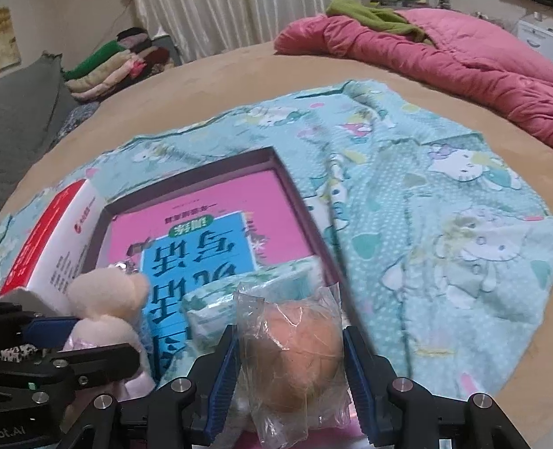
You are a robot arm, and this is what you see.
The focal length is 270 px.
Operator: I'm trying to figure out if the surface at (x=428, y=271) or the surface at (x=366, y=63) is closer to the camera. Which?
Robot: the surface at (x=428, y=271)
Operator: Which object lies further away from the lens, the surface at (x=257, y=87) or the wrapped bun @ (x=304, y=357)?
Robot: the surface at (x=257, y=87)
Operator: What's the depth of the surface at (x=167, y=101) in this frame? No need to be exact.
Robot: 75 cm
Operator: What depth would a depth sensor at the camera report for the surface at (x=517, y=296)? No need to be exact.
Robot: 14 cm
